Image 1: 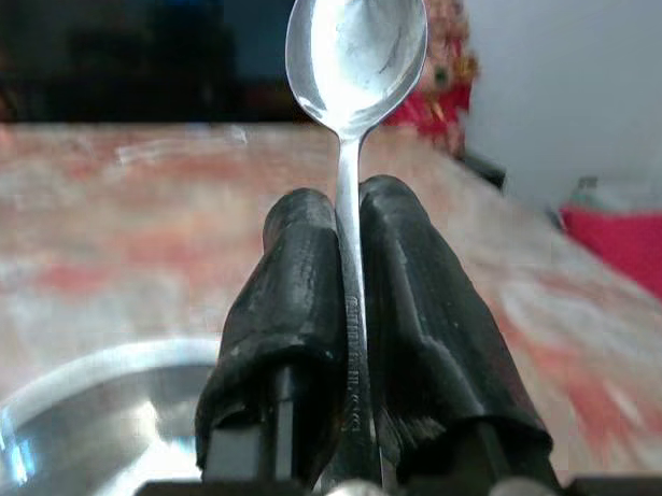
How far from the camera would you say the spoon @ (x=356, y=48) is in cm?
~12.4 cm
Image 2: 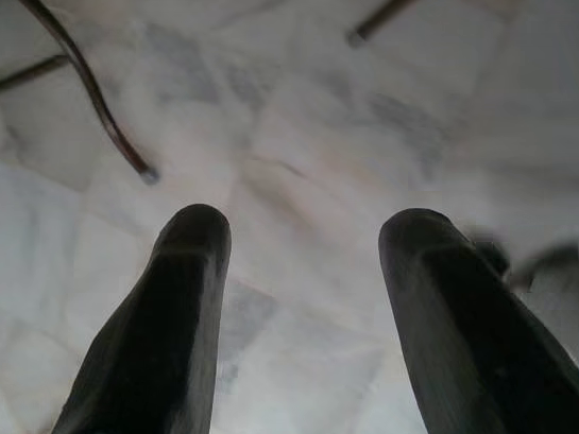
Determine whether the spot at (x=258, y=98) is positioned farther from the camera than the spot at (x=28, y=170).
no
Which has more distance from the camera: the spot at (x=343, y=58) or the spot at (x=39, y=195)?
the spot at (x=39, y=195)
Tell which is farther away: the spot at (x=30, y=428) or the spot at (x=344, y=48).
the spot at (x=30, y=428)
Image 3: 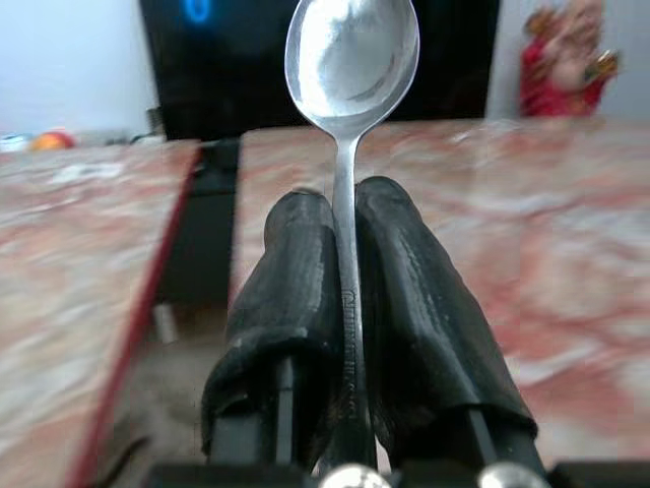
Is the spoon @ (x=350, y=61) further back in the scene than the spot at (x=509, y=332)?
no
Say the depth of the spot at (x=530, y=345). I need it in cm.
~22.9 cm
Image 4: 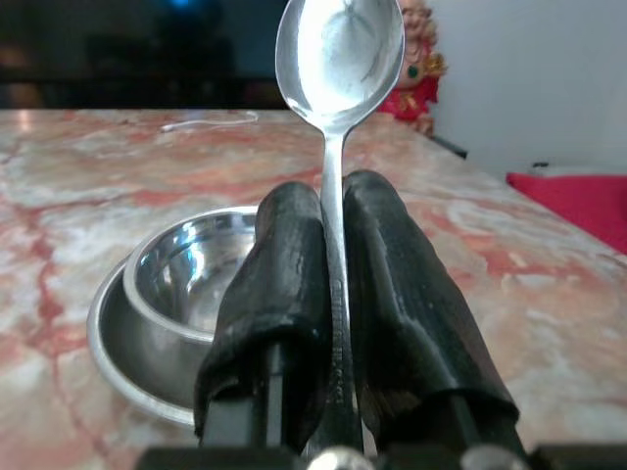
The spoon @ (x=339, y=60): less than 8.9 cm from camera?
no
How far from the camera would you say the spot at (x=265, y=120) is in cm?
~79.6 cm
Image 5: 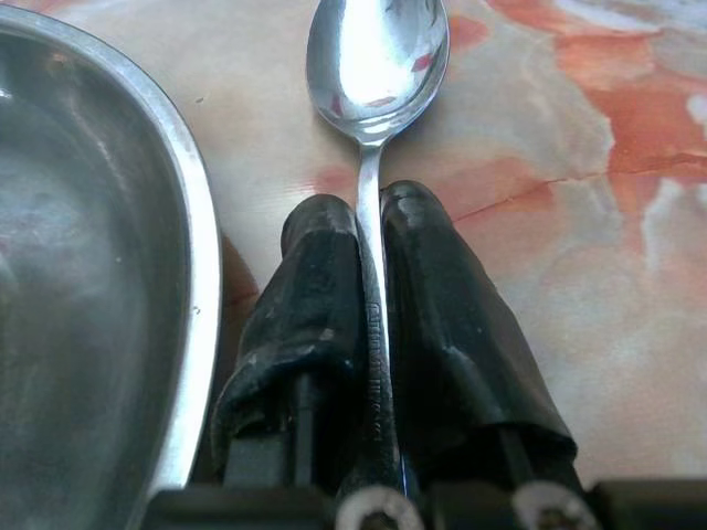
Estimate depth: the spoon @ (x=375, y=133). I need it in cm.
~12.8 cm
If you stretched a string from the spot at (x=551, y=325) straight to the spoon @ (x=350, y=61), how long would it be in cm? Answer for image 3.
~20.5 cm
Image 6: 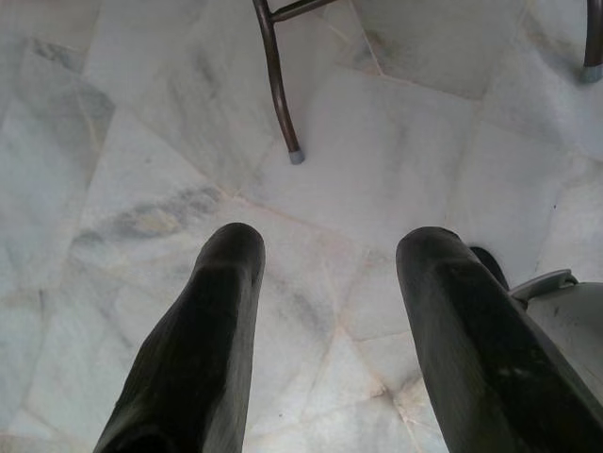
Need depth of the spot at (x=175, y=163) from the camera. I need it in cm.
~73.9 cm
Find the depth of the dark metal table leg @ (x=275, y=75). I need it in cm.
~57.9 cm
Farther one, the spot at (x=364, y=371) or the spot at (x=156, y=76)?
the spot at (x=156, y=76)
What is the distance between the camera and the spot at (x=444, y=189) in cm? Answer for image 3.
~44.5 cm
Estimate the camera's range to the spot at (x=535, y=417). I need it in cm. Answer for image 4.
~20.7 cm
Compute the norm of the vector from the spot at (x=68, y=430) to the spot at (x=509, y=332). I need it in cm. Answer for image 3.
~24.3 cm
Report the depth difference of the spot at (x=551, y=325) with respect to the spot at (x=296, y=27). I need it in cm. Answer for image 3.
~11.8 cm
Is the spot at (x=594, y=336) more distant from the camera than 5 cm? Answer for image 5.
yes
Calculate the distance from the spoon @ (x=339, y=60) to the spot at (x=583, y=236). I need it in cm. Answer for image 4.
~39.9 cm
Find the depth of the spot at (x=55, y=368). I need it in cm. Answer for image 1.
~23.8 cm
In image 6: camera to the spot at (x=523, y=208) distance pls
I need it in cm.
~57.3 cm
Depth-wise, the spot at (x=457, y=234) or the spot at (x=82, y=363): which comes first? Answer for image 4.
the spot at (x=82, y=363)
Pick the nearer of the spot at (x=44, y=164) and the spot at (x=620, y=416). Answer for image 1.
the spot at (x=620, y=416)
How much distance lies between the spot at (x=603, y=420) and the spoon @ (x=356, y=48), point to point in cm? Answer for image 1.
~24.3 cm
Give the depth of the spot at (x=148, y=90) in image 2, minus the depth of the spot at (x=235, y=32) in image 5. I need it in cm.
59.9 cm
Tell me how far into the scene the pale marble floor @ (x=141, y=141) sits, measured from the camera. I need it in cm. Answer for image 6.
~76.9 cm
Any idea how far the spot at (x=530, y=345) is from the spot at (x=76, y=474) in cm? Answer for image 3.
~24.0 cm
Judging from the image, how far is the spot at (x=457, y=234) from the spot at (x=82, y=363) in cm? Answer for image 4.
~33.2 cm
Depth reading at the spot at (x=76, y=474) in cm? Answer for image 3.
~19.0 cm
